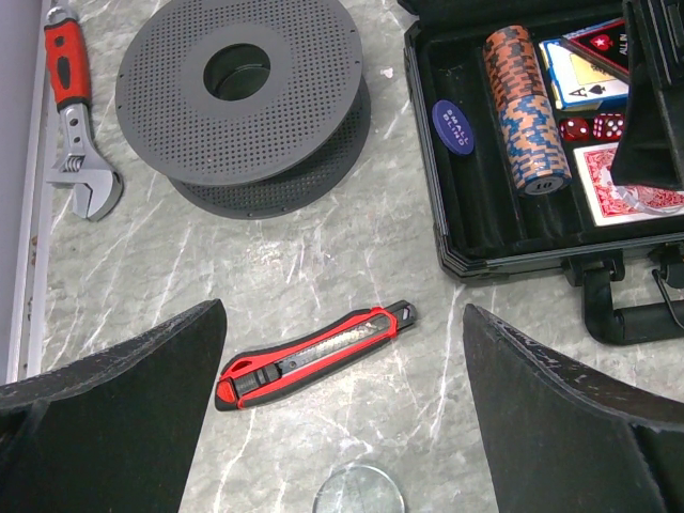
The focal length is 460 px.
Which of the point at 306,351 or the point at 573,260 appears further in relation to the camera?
the point at 306,351

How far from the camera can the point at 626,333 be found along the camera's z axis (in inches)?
12.09

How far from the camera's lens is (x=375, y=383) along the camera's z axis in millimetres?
341

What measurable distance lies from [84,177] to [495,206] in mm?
354

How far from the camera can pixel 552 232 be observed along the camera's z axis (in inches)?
13.29

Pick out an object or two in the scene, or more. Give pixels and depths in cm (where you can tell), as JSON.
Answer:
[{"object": "red-black utility knife", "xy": [315, 353], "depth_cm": 34.1}, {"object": "clear round disc", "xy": [359, 494]}, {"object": "briefcase", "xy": [431, 161], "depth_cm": 33.3}]

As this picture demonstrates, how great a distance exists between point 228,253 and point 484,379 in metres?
0.303

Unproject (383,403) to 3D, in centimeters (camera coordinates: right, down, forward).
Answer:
(3.1, 10.8, 33.6)

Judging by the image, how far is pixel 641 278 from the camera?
0.328m

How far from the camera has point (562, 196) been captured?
0.341m

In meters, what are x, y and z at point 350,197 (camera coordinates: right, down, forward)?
(0.007, -0.050, 0.389)

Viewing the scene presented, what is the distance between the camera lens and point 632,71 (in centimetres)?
23.4

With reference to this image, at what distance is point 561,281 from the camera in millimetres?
342

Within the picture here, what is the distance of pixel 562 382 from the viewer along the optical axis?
0.082 metres

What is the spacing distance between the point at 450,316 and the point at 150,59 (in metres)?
0.317

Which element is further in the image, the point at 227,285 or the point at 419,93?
the point at 227,285

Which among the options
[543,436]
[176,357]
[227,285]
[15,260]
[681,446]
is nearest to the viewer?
[681,446]

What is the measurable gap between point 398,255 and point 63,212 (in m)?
0.307
